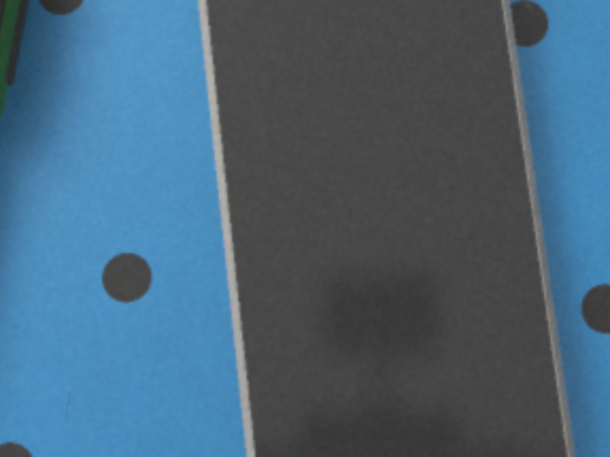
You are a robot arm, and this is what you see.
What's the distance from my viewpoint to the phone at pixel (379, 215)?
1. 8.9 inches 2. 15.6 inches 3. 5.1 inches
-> 1.
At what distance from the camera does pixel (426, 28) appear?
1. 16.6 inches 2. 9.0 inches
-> 2.
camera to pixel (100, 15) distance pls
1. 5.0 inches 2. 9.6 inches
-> 2.
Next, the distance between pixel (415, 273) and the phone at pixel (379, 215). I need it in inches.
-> 0.6 inches
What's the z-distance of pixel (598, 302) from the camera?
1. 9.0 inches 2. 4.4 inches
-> 1.
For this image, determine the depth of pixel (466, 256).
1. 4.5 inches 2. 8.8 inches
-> 2.
